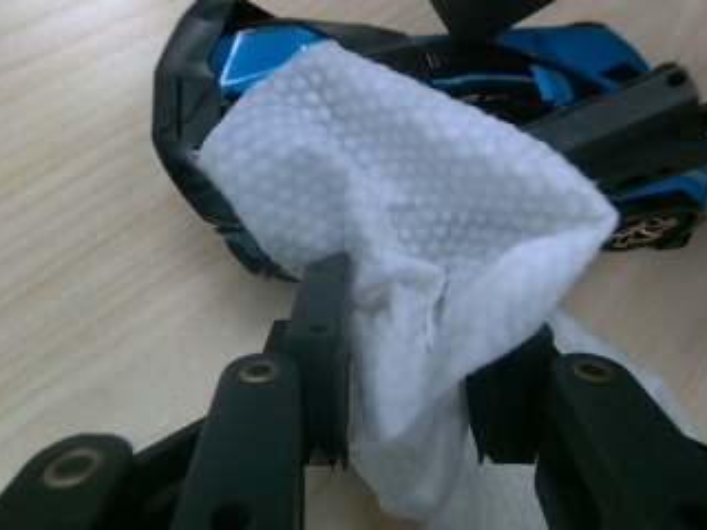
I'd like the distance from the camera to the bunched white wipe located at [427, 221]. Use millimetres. 83 mm
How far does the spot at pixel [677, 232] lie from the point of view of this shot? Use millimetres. 132 mm
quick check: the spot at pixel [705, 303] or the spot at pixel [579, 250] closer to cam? The spot at pixel [579, 250]
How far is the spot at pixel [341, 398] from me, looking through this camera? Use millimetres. 68 mm
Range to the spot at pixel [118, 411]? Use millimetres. 106 mm
